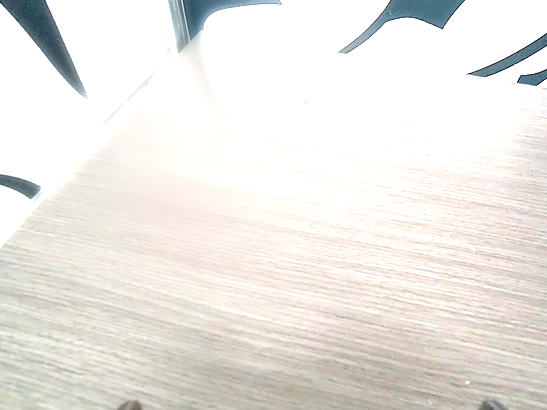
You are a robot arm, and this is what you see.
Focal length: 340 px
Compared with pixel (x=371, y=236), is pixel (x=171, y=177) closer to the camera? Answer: nope
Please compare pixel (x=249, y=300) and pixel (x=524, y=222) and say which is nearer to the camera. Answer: Of pixel (x=249, y=300) and pixel (x=524, y=222), the one in front from the camera's view is pixel (x=249, y=300).
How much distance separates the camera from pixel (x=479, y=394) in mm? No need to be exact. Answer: The image puts pixel (x=479, y=394) at a depth of 151 mm.
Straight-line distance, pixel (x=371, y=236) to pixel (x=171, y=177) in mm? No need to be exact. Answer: The Euclidean distance from pixel (x=371, y=236) to pixel (x=171, y=177) measures 148 mm.
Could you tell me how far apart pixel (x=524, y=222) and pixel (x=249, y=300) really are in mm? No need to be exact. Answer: The estimated distance from pixel (x=249, y=300) to pixel (x=524, y=222) is 195 mm.
